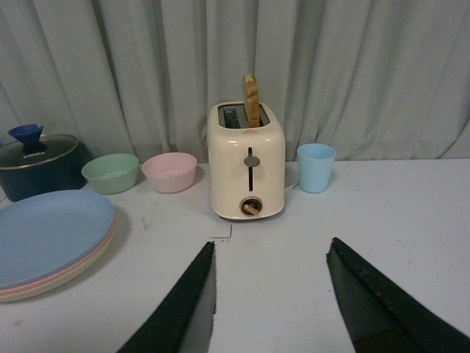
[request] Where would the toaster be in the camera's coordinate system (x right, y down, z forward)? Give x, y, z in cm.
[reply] (1.8, -3.7, 45.1)
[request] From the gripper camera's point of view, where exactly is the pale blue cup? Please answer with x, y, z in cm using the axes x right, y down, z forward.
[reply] (16.8, -3.5, 55.2)
